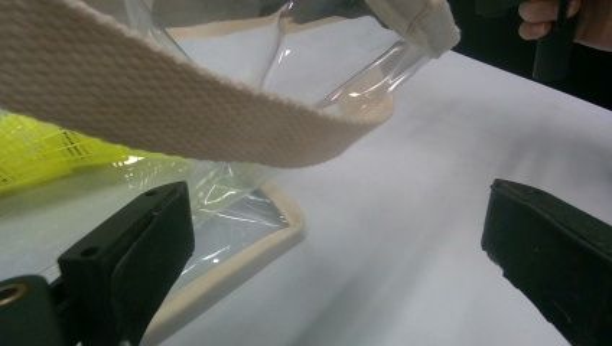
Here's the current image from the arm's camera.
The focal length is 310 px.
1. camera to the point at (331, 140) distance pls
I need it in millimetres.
89 mm or so.
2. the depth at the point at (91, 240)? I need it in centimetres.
The depth is 6.0 cm.
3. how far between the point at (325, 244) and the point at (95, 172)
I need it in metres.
I get 0.154 m.
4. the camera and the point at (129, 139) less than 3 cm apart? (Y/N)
N
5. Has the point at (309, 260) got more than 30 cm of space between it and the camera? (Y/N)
N
